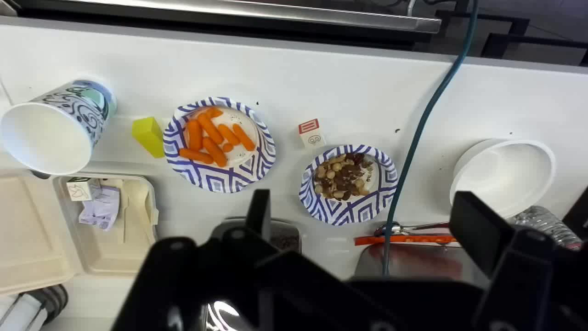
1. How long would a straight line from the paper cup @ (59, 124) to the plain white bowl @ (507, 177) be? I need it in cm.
63.0
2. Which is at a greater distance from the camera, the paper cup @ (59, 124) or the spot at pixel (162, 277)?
paper cup @ (59, 124)
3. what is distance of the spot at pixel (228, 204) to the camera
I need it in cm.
56.8
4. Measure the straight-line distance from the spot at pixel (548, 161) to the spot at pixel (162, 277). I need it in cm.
56.2
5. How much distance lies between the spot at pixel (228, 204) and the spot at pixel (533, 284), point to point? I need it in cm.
51.4
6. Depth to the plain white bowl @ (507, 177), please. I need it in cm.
55.0
